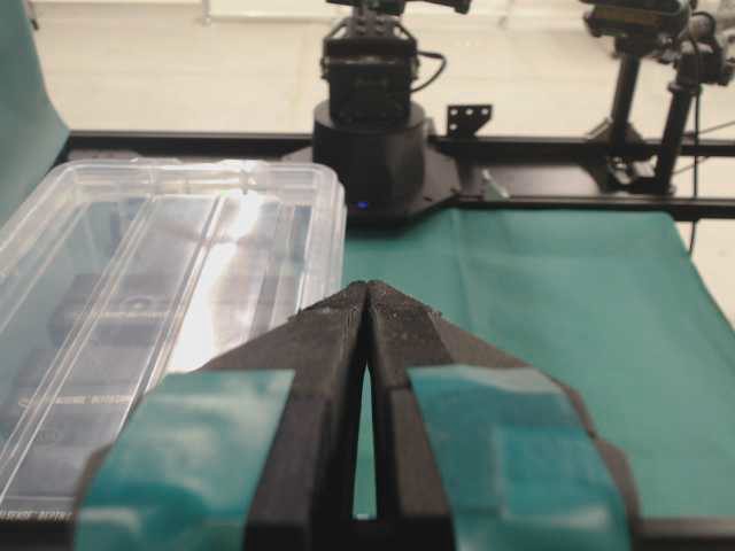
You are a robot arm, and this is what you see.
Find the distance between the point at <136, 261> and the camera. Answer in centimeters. 49.3 centimeters
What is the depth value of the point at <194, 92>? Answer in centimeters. 288.9 centimeters
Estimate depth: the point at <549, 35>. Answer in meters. 3.564 meters
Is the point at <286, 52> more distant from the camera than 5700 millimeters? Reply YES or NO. NO
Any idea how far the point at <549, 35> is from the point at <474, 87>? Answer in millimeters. 910 millimeters
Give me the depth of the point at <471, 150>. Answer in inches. 35.2 inches
